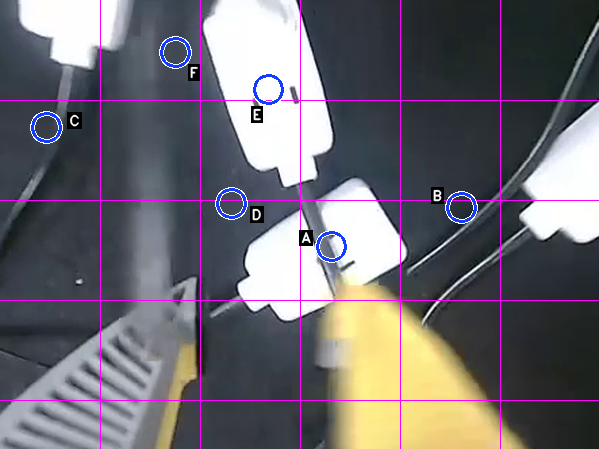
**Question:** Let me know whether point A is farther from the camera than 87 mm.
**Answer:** yes

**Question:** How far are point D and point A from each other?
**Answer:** 43 mm

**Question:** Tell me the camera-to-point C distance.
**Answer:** 213 mm

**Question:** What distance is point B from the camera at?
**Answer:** 225 mm

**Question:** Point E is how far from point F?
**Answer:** 43 mm

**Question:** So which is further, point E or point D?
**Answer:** point D

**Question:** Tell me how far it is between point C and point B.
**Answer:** 151 mm

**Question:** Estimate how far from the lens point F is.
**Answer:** 207 mm

